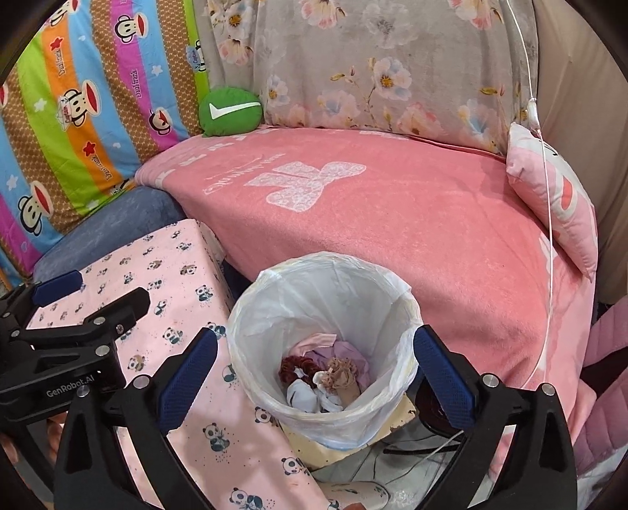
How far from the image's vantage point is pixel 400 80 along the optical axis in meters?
0.63

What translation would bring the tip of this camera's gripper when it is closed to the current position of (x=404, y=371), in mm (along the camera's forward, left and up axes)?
(102, -94, -79)

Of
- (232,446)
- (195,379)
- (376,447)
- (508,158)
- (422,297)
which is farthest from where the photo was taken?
(376,447)

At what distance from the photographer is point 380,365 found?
14.94 inches

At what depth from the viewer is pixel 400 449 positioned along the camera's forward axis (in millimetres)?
674

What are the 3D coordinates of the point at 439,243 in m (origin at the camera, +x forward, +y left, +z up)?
(0.349, -0.195, 0.033)

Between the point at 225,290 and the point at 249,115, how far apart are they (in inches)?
40.35

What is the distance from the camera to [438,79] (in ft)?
1.81

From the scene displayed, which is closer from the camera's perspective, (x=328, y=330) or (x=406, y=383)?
(x=406, y=383)

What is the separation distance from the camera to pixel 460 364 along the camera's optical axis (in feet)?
0.25

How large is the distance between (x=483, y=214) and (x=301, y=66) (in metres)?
0.92

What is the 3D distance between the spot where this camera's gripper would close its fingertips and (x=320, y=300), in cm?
29.1

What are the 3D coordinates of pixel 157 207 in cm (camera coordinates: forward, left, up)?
(70.8, 55.5, 19.9)

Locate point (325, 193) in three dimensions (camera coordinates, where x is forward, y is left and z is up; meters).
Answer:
(0.484, -0.020, 0.145)

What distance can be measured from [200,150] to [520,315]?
1150 mm

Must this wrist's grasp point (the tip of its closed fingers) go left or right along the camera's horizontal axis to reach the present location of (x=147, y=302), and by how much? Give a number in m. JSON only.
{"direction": "left", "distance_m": 0.106}

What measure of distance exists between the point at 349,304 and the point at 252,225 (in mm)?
243

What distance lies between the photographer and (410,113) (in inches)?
28.00

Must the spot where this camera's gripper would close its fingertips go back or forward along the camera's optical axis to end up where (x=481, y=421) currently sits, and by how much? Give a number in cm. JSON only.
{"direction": "back", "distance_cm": 8.2}

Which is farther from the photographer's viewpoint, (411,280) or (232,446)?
(411,280)

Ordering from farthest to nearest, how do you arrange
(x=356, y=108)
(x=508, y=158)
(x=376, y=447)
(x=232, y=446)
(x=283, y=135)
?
(x=283, y=135) > (x=356, y=108) > (x=376, y=447) > (x=508, y=158) > (x=232, y=446)

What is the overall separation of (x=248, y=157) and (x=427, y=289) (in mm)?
682

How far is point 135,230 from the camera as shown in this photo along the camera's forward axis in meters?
0.65

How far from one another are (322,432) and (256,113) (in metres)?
1.32

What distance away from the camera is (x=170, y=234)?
505mm

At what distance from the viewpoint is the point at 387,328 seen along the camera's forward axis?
0.35 meters
